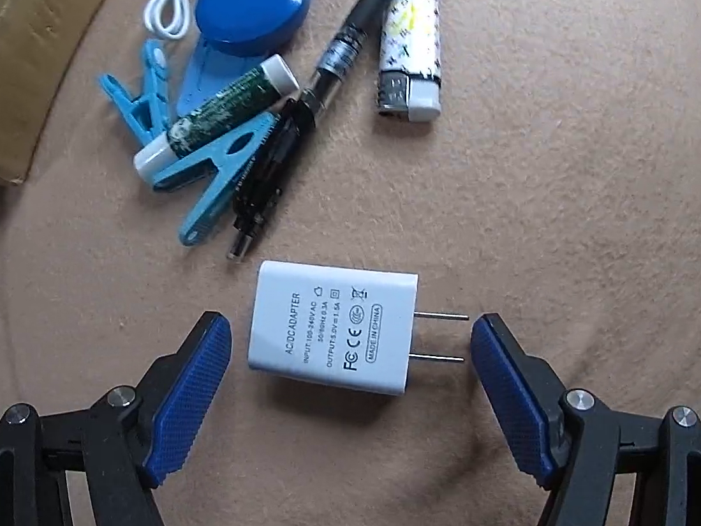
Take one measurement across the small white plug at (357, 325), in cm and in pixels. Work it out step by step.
Real size: about 3.4 cm
Endpoints: (351, 388), (364, 270)
Apparent size = sqrt((364 - 351)^2 + (388 - 270)^2) = 119 px
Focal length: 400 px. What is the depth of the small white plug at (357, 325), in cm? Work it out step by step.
Depth = focal length * real size / apparent size = 400 * 3.4 / 119 = 11.4 cm
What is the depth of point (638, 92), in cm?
13.4
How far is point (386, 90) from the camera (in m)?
0.137
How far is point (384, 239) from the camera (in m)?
0.135
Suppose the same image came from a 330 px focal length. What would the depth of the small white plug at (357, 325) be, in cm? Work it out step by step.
Depth = focal length * real size / apparent size = 330 * 3.4 / 119 = 9.4 cm
